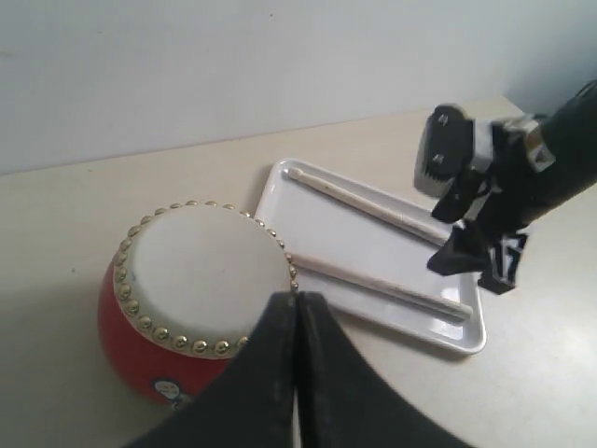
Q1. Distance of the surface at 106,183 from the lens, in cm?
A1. Roughly 47.6 centimetres from the viewpoint.

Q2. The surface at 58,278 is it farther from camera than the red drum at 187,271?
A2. Yep.

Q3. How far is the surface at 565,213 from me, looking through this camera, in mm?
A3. It's roughly 721 millimetres from the lens.

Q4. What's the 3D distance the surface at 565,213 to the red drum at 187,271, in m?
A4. 0.644 metres or so.

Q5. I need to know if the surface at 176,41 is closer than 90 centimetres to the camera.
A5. Yep.

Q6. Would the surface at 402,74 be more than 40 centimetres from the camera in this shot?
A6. Yep.

